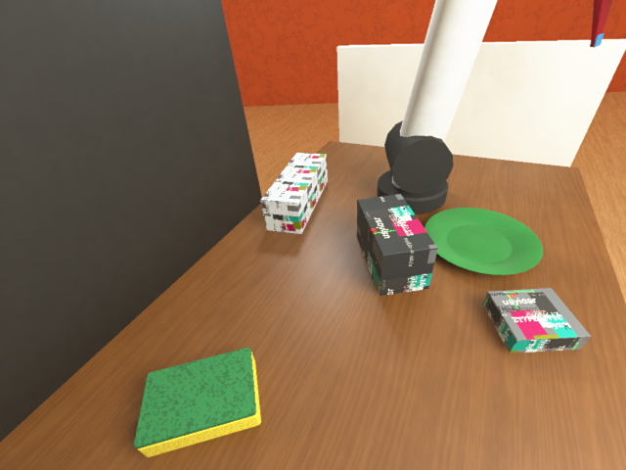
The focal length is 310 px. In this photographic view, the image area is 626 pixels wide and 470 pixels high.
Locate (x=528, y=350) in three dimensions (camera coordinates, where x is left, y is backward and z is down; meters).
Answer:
(-0.244, -0.349, 0.130)

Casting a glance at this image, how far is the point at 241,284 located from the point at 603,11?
67.1cm

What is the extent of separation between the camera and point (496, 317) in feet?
1.229

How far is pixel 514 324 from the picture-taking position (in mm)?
351

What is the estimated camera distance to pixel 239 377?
0.324 metres

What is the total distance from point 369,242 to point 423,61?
0.951 ft

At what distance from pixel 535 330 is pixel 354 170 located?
1.622 feet

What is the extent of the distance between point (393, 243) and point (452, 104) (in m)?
0.259

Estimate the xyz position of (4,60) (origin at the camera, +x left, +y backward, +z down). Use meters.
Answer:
(0.474, -0.474, -0.268)

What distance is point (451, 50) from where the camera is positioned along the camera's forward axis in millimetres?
437

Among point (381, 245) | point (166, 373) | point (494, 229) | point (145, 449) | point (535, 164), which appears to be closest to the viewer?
point (145, 449)

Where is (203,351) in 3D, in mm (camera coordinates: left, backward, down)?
(136, -386, 145)

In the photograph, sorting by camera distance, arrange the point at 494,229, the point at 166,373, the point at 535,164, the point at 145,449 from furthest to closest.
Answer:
the point at 535,164, the point at 494,229, the point at 166,373, the point at 145,449

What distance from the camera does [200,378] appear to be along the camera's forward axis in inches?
12.86

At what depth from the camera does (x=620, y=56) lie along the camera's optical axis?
615 mm

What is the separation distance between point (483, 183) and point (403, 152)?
0.247 meters

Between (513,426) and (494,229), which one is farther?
(494,229)

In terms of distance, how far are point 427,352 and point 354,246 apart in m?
0.208

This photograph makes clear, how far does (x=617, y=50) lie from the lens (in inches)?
24.11

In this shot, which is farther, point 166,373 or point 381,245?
point 381,245

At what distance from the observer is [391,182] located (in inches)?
23.99

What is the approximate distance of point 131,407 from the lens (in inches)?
13.29
